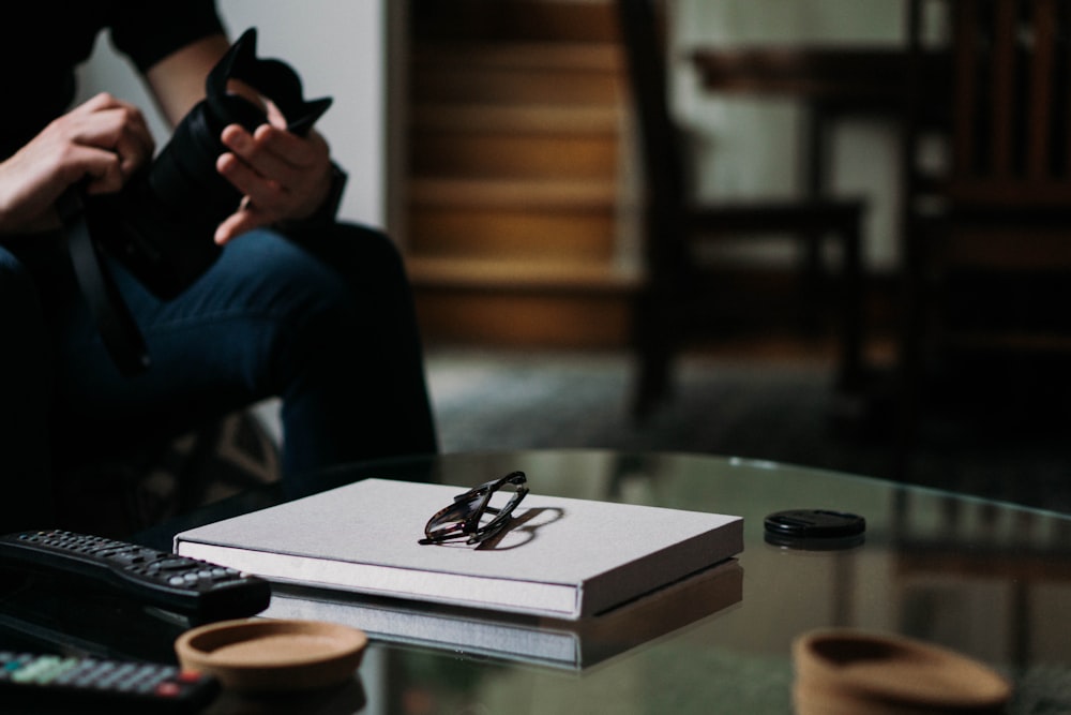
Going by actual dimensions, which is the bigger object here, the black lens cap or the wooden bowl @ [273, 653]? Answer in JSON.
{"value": "wooden bowl"}
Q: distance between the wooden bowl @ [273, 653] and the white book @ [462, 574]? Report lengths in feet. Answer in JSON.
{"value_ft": 0.5}
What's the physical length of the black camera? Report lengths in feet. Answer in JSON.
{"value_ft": 0.9}
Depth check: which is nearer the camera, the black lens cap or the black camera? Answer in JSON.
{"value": "black lens cap"}
